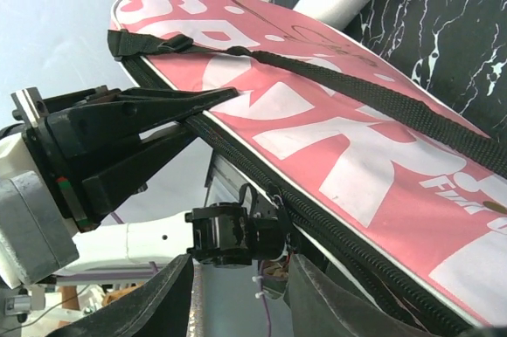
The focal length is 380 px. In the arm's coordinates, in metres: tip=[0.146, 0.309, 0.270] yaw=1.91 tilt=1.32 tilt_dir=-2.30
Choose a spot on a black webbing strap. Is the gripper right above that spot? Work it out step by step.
Black webbing strap: pixel (381, 99)
Where the gripper would land: (336, 265)
Error right in the picture ≈ -0.021 m (as if seen from straight overhead; perspective puts the point's pixel right of the landing spot)
Error up in the picture ≈ 0.102 m
Picture right, in the arm's axes = (cos(yaw), sin(yaw)) = (cos(1.91), sin(1.91)) = (-0.333, 0.943)
Picture up, in the arm's axes = (-sin(yaw), cos(yaw)) = (-0.943, -0.333)
Move = error right × picture right + error up × picture up = -0.021 × (-0.333, 0.943) + 0.102 × (-0.943, -0.333) = (-0.089, -0.054) m
Target = tip + move = (0.146, 0.309) + (-0.089, -0.054) = (0.057, 0.255) m
Length of the move = √((-0.089)² + (-0.054)²) = 0.104 m
Lined up (within 0.02 m)? 0.104 ≥ 0.02, so no
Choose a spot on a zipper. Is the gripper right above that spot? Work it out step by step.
Zipper: pixel (392, 287)
Where the gripper would land: (336, 265)
Error right in the picture ≈ 0.023 m
Error up in the picture ≈ -0.009 m
Picture right, in the arm's axes = (cos(yaw), sin(yaw)) = (cos(1.91), sin(1.91)) = (-0.333, 0.943)
Picture up, in the arm's axes = (-sin(yaw), cos(yaw)) = (-0.943, -0.333)
Move = error right × picture right + error up × picture up = 0.023 × (-0.333, 0.943) + (-0.009) × (-0.943, -0.333) = (0.001, 0.025) m
Target = tip + move = (0.146, 0.309) + (0.001, 0.025) = (0.147, 0.334) m
Length of the move = √(0.001² + 0.025²) = 0.025 m
Lined up (within 0.02 m)? 0.025 ≥ 0.02, so no
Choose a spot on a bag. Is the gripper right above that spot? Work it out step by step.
Bag: pixel (461, 252)
Where the gripper would land: (336, 265)
Error right in the picture ≈ 0.038 m
Error up in the picture ≈ 0.005 m
Picture right, in the arm's axes = (cos(yaw), sin(yaw)) = (cos(1.91), sin(1.91)) = (-0.333, 0.943)
Picture up, in the arm's axes = (-sin(yaw), cos(yaw)) = (-0.943, -0.333)
Move = error right × picture right + error up × picture up = 0.038 × (-0.333, 0.943) + 0.005 × (-0.943, -0.333) = (-0.017, 0.034) m
Target = tip + move = (0.146, 0.309) + (-0.017, 0.034) = (0.129, 0.343) m
Length of the move = √((-0.017)² + 0.034²) = 0.038 m
Lined up (within 0.02 m)? 0.038 ≥ 0.02, so no
